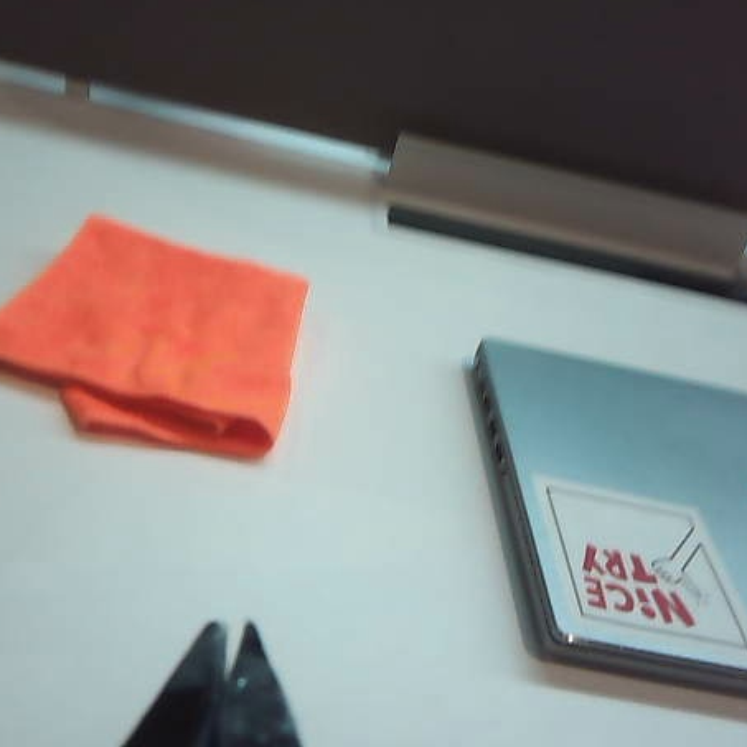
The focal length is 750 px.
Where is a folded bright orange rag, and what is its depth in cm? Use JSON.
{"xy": [144, 337], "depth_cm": 42.2}
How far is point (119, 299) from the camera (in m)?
0.446
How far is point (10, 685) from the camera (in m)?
0.261
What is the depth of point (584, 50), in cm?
68.0
